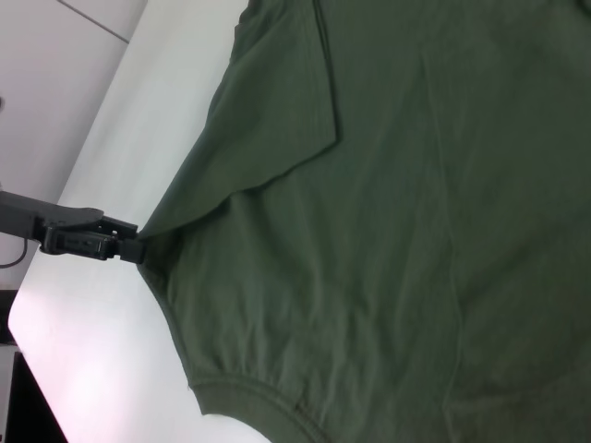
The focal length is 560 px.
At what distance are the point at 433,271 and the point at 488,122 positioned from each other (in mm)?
88

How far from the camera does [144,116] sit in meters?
0.688

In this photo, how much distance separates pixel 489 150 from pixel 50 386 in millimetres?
541

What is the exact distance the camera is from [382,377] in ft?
0.980

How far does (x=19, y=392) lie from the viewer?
2.282 ft

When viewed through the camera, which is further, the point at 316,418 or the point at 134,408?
the point at 134,408

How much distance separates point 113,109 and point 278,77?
1.272ft

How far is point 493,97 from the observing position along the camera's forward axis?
31.1 cm

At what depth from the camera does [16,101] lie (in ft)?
2.546

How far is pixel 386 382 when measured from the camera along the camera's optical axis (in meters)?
0.296

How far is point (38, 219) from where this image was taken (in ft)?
1.464

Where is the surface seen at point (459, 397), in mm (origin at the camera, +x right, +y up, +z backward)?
(74, -82, -264)

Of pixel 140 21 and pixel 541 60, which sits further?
pixel 140 21

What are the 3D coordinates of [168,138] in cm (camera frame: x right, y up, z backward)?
(-14.5, 9.3, -61.7)

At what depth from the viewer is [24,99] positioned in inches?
30.78

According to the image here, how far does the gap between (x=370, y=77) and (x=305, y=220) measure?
0.110 m

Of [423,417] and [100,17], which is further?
[100,17]

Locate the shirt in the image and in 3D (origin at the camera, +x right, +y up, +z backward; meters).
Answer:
(416, 232), at (0.065, -0.005, -0.317)
